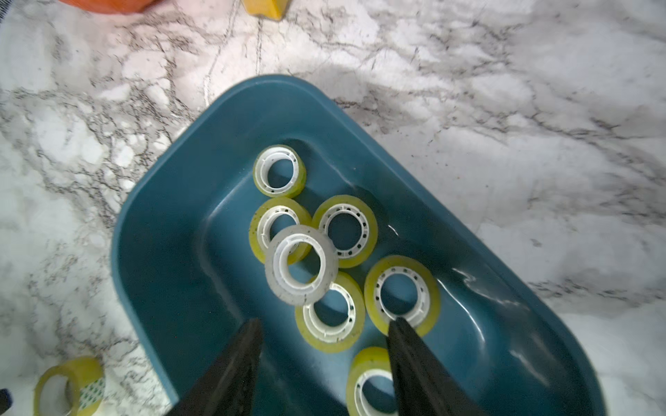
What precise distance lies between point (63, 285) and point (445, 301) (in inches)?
13.52

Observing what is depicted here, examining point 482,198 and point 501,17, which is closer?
point 482,198

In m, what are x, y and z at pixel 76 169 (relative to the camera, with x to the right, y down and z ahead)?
(-0.264, -0.034, 0.247)

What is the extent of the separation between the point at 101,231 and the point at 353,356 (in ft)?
0.850

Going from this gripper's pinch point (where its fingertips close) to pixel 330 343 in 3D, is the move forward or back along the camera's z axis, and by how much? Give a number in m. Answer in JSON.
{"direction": "forward", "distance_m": 0.061}

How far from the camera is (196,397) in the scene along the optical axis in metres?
0.060

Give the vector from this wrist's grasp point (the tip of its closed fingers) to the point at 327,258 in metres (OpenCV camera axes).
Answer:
(0.001, -0.018, 0.052)

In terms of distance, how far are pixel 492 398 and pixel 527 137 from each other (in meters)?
0.168

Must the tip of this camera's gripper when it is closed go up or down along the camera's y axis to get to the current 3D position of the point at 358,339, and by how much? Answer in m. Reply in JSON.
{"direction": "down", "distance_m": 0.041}

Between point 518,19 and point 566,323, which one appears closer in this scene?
point 566,323

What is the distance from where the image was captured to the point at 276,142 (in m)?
0.194

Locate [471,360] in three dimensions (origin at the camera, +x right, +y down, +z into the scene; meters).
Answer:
(0.096, 0.096, 0.153)

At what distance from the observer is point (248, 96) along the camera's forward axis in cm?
14.8

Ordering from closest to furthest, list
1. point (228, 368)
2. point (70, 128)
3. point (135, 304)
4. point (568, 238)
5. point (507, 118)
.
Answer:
point (228, 368) → point (135, 304) → point (568, 238) → point (507, 118) → point (70, 128)

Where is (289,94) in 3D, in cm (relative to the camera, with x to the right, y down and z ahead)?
(-2.3, -6.4, 14.7)

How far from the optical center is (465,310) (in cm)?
15.8

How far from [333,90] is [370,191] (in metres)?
0.096

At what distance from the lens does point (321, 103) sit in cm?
13.2

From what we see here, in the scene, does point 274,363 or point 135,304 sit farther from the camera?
point 274,363

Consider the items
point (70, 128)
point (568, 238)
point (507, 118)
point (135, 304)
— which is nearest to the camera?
point (135, 304)

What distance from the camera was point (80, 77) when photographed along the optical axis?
26.8 cm

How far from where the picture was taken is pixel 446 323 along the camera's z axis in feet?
0.520

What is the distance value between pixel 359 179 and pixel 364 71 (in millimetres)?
98

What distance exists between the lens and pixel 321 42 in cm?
22.0

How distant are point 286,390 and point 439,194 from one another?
0.178 metres

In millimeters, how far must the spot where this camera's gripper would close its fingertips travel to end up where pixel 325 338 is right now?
72

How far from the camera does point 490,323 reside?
0.489 ft
